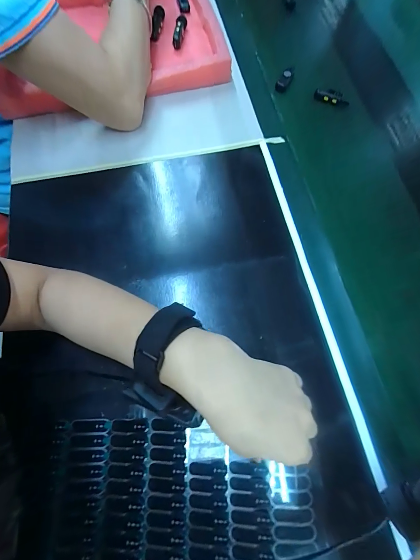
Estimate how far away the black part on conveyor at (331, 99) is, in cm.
42.0
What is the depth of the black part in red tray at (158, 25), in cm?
41.8
